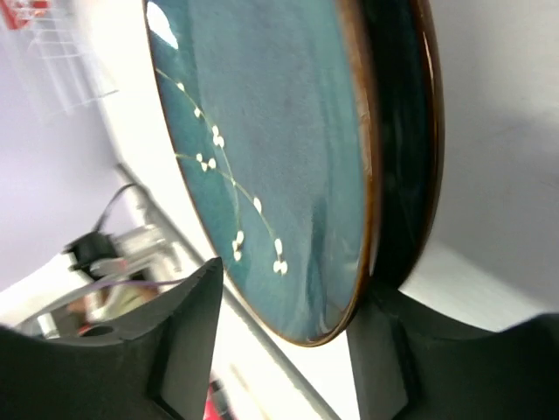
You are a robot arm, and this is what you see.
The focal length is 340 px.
Between the point at 531,332 and the point at 224,31, which is at greater depth? Of the point at 531,332 and the point at 224,31, the one with the larger depth is the point at 224,31.
What's the depth to the point at 293,309? The distance between the lens and the point at 293,309 is 162 mm.
how far away is the point at 262,387 from the camera in this shot From the look of it, the point at 262,387 is 522 mm from the camera.
distance camera the point at 31,97 From the lens, the point at 31,97 is about 733 mm away.
How far off is the point at 464,79 from whoever took this picture? The picture puts the point at 464,79 at a depth of 114 mm.
Estimate how far from the lens the point at 43,143 is. The point at 43,143 has a depth from the camera of 783 mm.
How far off is the point at 43,143 from the point at 464,79? Taking depth into account, the point at 464,79 and the point at 43,143 are 916 mm apart.
Give me the direct distance from the point at 31,97 to the point at 531,332. The distance from the point at 31,97 to the point at 531,332 is 938 mm.
